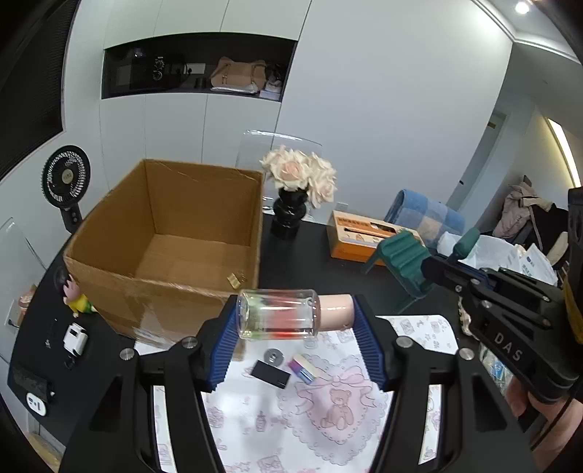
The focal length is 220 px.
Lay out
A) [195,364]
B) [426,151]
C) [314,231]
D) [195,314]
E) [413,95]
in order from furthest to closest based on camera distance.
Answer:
[426,151] > [413,95] > [314,231] > [195,314] > [195,364]

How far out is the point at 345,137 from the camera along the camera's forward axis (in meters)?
1.164

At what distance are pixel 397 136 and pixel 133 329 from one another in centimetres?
145.2

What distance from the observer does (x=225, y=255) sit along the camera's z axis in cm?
49.6

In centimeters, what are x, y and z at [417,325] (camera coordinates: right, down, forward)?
(31.2, 21.8, 48.6)

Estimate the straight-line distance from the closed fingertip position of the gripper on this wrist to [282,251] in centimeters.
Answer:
44.2

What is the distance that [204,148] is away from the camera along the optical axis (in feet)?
3.799

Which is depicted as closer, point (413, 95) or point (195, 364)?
point (195, 364)

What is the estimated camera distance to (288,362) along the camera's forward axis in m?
0.364

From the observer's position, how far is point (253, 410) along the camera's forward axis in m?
0.282

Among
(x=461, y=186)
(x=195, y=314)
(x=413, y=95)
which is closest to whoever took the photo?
(x=195, y=314)

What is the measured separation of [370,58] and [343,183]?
802mm

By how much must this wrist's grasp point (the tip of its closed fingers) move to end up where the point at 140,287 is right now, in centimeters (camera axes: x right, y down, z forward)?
(-16.2, 1.5, 5.7)

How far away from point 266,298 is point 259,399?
31.3cm

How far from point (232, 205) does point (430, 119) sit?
1319 mm

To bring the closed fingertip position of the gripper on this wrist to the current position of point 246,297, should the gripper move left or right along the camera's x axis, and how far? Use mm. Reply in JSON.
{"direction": "left", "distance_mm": 23}

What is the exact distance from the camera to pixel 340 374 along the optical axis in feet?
1.192

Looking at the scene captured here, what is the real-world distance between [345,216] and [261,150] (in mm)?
666

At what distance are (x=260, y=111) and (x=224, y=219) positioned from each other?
860 mm

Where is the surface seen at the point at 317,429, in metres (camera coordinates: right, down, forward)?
(0.035, 0.320, 0.275)

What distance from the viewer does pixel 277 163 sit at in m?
0.482

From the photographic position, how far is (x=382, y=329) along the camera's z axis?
7.8cm

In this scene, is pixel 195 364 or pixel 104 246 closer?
pixel 195 364

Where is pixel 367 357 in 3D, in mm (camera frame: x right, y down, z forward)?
(29, 47, 78)

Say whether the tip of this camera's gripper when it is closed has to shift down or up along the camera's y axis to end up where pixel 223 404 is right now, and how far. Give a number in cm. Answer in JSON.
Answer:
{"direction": "down", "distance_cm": 23.3}

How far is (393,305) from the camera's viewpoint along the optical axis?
52.3 cm

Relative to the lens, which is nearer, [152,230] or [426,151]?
[152,230]
